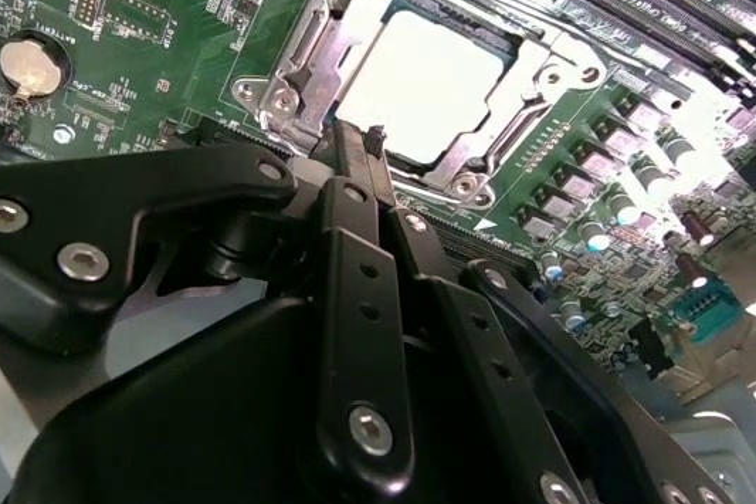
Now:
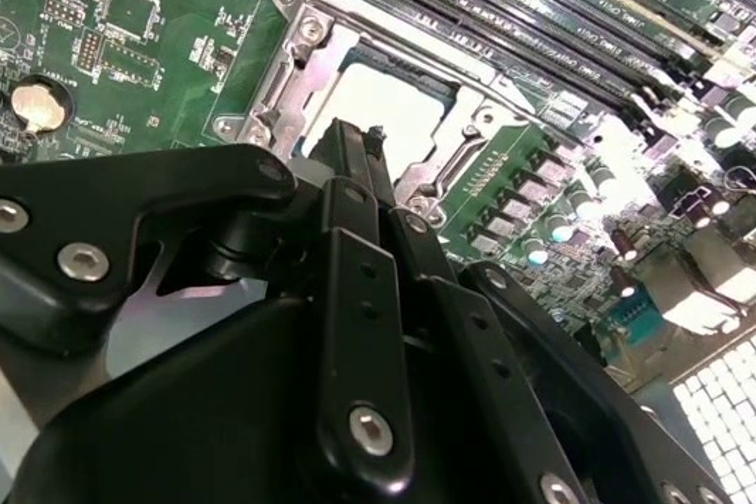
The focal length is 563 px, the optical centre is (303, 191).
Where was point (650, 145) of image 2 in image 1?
[742, 110]
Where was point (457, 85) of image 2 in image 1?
[519, 39]
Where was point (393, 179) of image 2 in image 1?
[438, 153]
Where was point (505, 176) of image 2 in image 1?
[565, 149]
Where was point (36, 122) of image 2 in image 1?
[28, 86]
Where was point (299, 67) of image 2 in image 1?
[336, 17]
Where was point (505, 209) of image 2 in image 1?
[565, 187]
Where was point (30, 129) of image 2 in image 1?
[21, 94]
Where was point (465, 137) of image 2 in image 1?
[525, 101]
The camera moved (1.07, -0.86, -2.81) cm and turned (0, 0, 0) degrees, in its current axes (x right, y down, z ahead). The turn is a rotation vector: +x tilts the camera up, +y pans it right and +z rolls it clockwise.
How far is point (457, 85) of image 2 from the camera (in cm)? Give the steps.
In image 1: (519, 39)
Lens distortion: small
Without the rotation = (519, 39) rotated by (0, 0, 0) degrees = (519, 39)
Disparity in x = 519 - 457 = 62 px
Pixels from centre = 519 - 303 = 216 px
Depth = (focal length · move right - pixels from centre · move ahead) / disparity = (563 · 1.07 - 216 · (-2.81)) / 62 = (602.41 - (-606.96)) / 62 = 1209.37 / 62 = 19.5 cm
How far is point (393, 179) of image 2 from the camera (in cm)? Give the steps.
In image 1: (438, 153)
Lens distortion: small
Without the rotation = (438, 153) rotated by (0, 0, 0) degrees = (438, 153)
Disparity in x = 438 - 393 = 45 px
Pixels from centre = 438 - 303 = 135 px
Depth = (focal length · move right - pixels from centre · move ahead) / disparity = (563 · 1.07 - 135 · (-2.81)) / 45 = (602.41 - (-379.35)) / 45 = 981.76 / 45 = 21.8 cm
